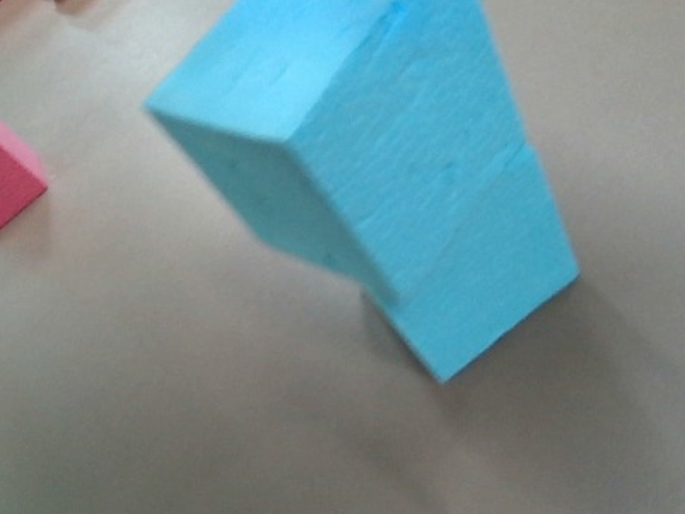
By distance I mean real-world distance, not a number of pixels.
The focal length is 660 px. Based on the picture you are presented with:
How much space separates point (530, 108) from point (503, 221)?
11.3 centimetres

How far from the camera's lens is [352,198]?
150 millimetres

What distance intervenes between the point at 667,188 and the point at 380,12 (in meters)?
0.136

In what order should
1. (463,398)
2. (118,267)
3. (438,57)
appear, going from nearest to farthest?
(438,57)
(463,398)
(118,267)

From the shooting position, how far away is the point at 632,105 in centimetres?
25.3

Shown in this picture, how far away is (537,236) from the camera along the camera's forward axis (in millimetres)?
193

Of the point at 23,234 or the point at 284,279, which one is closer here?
the point at 284,279

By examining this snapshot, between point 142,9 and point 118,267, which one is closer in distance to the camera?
point 118,267

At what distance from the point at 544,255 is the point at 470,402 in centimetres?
5.2

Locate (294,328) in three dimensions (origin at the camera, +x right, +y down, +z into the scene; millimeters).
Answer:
(-19, 29, 263)

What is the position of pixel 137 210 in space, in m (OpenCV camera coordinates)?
(-0.114, -0.025, 0.376)

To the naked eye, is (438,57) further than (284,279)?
No

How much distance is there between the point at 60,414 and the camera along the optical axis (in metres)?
0.299

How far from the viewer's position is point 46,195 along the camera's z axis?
0.441 m

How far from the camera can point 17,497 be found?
27.8 centimetres

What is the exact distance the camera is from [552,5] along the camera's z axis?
0.314 meters

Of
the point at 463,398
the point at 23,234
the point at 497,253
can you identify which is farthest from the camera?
the point at 23,234

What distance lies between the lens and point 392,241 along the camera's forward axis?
0.535 ft

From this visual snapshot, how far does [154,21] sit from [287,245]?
40.5 cm

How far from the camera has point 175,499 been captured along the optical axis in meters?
0.238

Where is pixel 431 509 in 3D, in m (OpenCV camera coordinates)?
(0.027, 0.075, 0.191)

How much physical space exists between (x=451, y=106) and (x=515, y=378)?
3.69 inches

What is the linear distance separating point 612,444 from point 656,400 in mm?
18
